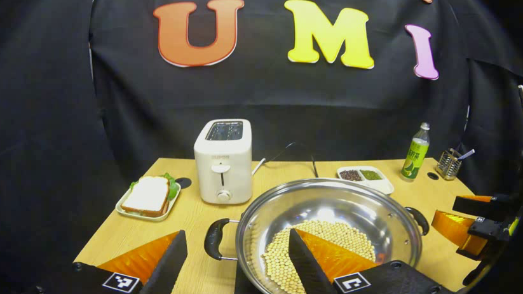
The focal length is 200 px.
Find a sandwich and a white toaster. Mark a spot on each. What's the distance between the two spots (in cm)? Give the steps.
Sandwich: pixel (149, 199), depth ≈ 40.1 cm
White toaster: pixel (222, 160), depth ≈ 39.6 cm
Difference across the image ≈ 19.1 cm
Depth difference = 40.1 - 39.6 = 0.5 cm
Straight-line distance = sqrt(difference across the image^2 + depth difference^2) = sqrt(19.1^2 + 0.5^2) = 19.1 cm
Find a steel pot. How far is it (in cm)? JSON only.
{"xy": [333, 202], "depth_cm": 32.5}
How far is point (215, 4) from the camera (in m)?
0.509
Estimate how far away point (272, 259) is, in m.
0.252
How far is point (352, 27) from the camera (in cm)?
53.4
